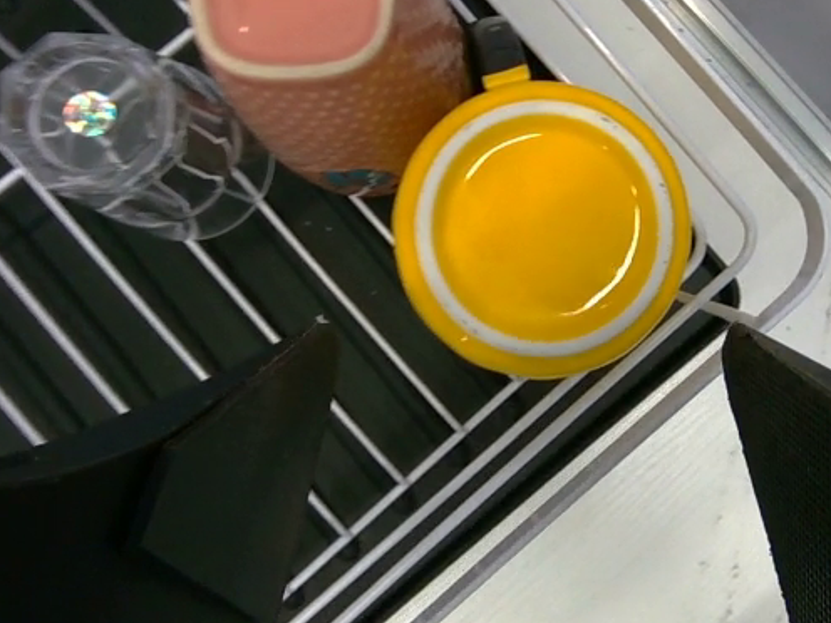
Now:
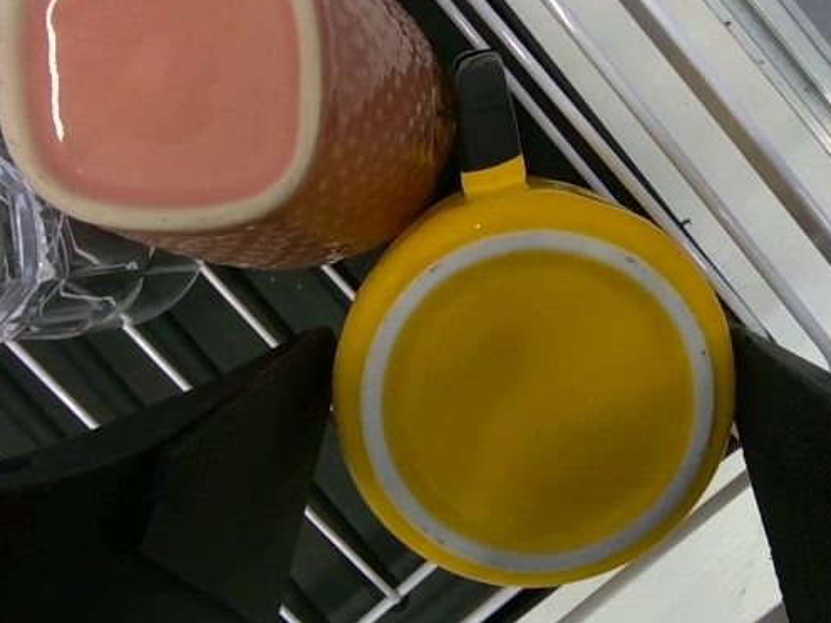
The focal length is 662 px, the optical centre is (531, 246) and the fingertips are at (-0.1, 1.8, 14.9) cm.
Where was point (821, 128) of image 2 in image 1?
[764, 115]
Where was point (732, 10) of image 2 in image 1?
[684, 22]
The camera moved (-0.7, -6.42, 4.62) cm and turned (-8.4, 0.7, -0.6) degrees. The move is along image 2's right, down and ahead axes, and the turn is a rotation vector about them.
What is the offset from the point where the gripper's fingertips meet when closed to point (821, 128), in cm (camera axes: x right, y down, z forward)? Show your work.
Match in image 1: (764, 115)
Lens distortion: small
Without the rotation = (764, 115) rotated by (8.4, -0.7, 0.6) degrees = (766, 14)
Parallax in y = 14 - 128 = -114 px
Pixels from centre = 14 - 246 = -232 px
Depth = (focal length × move down - pixels from centre × move ahead) / parallax = (662 × (-6.42) - (-232) × 4.62) / (-114) = (-4250.04 - (-1071.84)) / (-114) = -3178.2 / (-114) = 27.9 cm
Right of the camera ≈ 12.4 cm
Down from the camera ≈ -5.0 cm
Offset = (right, down, depth) - fingertips = (12.4, -5.0, 27.9) - (-0.1, 1.8, 14.9) = (12.5, -6.8, 13.0) cm
Would closing now pinch that exact spot? no
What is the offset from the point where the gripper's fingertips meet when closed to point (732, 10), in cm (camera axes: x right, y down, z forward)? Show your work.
Match in image 1: (684, 22)
Lens distortion: small
Without the rotation = (684, 22) rotated by (8.4, -0.7, 0.6) degrees = (688, -90)
Parallax in y = -90 - 10 = -100 px
Pixels from centre = -90 - 246 = -336 px
Depth = (focal length × move down - pixels from centre × move ahead) / parallax = (662 × (-6.42) - (-336) × 4.62) / (-100) = (-4250.04 - (-1552.32)) / (-100) = -2697.72 / (-100) = 27.0 cm
Right of the camera = (x - centre x) × depth / focal length = (732 - 531) × 27.0 / 662 = 8.2 cm
Down from the camera = (y - centre y) × depth / focal length = (10 - 246) × 27.0 / 662 = -9.6 cm
Offset = (right, down, depth) - fingertips = (8.2, -9.6, 27.0) - (-0.1, 1.8, 14.9) = (8.3, -11.4, 12.1) cm
Would closing now pinch that exact spot? no
